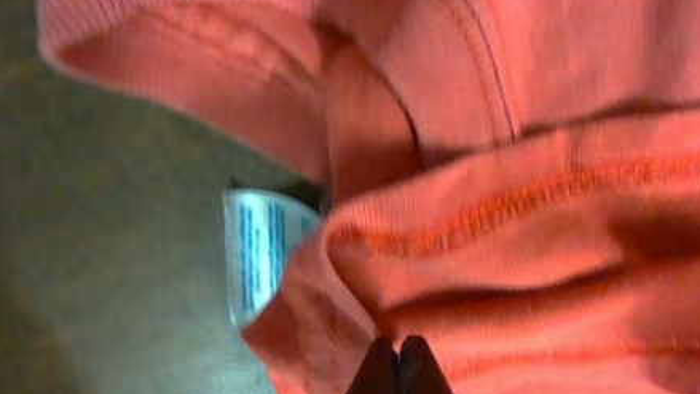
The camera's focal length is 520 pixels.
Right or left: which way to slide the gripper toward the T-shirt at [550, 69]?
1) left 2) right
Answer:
2
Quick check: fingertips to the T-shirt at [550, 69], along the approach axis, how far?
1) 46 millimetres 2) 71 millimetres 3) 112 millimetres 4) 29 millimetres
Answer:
4
